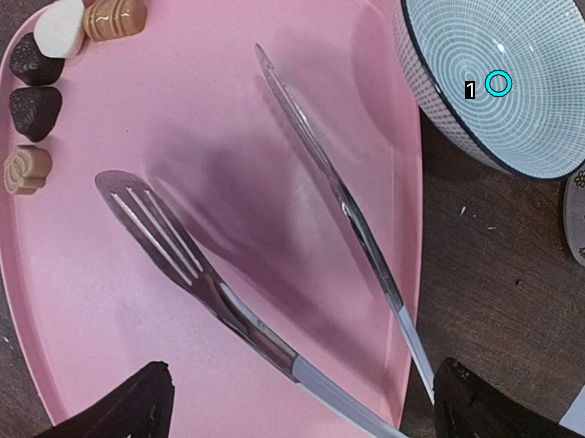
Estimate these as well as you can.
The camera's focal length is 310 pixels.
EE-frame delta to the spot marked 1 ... 3.9 inches right / 3.9 inches up / 3.1 inches forward
